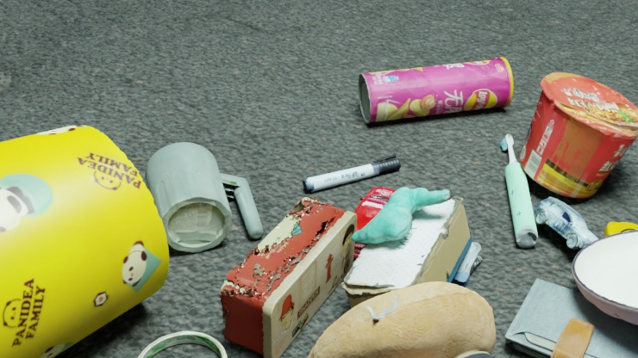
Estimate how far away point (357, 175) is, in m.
0.986
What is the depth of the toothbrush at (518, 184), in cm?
98.9
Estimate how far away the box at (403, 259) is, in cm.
82.9
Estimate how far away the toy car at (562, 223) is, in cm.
91.3
